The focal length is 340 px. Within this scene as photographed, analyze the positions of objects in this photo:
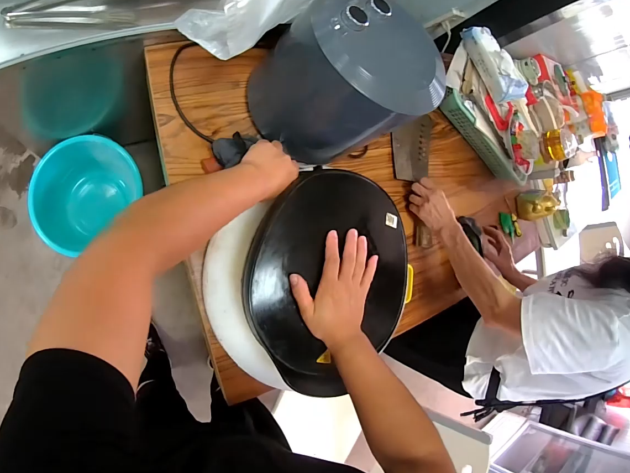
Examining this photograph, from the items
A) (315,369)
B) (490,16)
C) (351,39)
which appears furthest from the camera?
(490,16)

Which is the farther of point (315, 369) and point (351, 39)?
point (315, 369)

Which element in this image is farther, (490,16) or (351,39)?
(490,16)

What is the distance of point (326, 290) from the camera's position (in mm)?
465

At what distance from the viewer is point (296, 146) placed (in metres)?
0.617

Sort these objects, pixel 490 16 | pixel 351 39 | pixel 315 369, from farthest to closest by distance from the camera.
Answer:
pixel 490 16
pixel 315 369
pixel 351 39

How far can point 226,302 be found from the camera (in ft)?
1.694

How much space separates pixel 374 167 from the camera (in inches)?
28.96

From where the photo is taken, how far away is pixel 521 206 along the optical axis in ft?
3.166

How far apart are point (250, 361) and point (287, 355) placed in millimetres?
100

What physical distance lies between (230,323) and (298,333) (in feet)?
0.401

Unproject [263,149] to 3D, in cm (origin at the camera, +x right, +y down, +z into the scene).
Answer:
(-7.2, -12.6, 47.6)

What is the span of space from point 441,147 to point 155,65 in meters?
0.706

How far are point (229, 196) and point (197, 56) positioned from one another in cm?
35.3

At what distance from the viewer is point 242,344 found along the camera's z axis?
52.7cm

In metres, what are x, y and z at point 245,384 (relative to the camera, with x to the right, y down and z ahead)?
(-0.115, 0.264, 0.552)

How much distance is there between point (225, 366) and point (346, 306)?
25.1 centimetres

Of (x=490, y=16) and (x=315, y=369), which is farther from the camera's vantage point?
(x=490, y=16)

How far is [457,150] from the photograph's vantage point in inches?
34.84

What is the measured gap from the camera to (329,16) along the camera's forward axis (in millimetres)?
377

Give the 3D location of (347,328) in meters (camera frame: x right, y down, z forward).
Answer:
(0.047, 0.123, 0.449)

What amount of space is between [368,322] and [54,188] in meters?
0.994

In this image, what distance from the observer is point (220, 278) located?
20.02 inches
